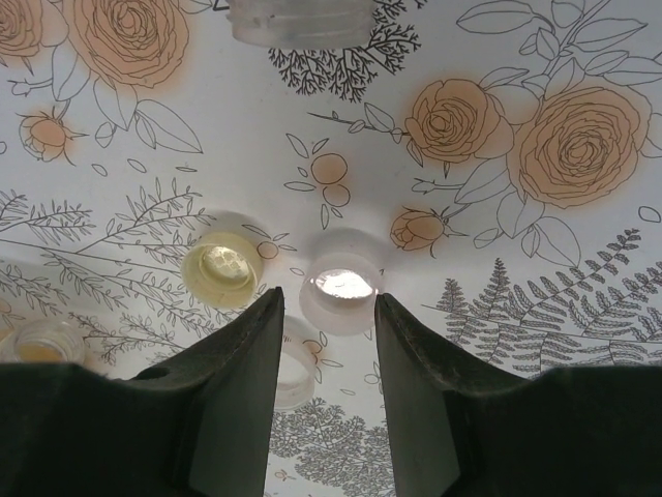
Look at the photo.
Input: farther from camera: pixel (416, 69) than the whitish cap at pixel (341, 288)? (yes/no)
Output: no
